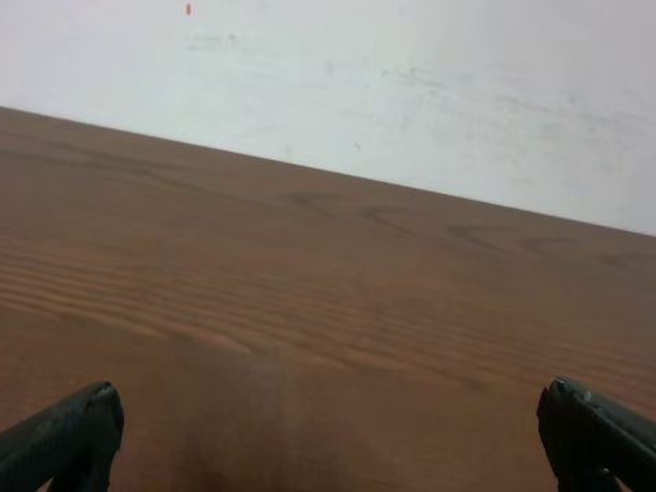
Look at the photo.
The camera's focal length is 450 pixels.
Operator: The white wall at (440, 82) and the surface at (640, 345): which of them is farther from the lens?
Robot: the white wall at (440, 82)
